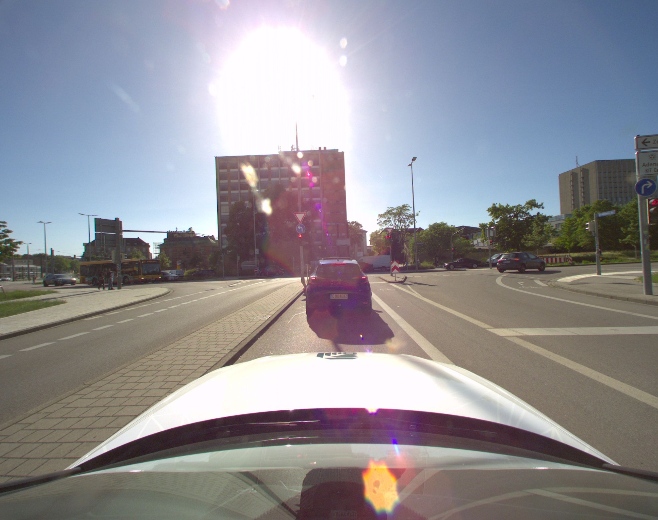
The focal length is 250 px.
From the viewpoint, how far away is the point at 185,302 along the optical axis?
1049cm

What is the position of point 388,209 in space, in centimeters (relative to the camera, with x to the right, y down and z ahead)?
(1536, -1348, 6921)

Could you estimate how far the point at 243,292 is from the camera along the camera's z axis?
12683 mm

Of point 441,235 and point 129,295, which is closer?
point 129,295

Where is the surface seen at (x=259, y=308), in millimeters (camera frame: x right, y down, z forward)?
(-2236, 1473, 7427)

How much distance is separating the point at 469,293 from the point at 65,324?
14.2 metres

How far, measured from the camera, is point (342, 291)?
6.29 metres

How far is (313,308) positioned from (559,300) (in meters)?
8.37

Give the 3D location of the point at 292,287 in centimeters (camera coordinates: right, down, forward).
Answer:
(-224, 151, 1323)

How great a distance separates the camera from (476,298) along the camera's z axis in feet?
29.9

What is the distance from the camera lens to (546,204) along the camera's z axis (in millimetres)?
45158

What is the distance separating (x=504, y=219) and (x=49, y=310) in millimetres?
57795

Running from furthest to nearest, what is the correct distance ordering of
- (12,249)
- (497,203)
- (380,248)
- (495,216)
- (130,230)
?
(380,248) > (495,216) > (497,203) > (130,230) > (12,249)

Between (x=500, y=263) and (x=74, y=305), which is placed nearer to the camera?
(x=74, y=305)

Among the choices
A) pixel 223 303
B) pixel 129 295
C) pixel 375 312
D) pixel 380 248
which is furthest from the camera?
pixel 380 248

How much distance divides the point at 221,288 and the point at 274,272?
22.5 m

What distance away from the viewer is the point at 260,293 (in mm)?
11850

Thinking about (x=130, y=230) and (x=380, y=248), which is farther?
(x=380, y=248)

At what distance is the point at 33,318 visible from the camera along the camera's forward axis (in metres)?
8.39

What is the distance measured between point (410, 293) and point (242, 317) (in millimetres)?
7230

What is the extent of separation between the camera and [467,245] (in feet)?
152

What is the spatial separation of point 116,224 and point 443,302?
26.6 metres

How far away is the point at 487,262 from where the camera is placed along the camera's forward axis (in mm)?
38788
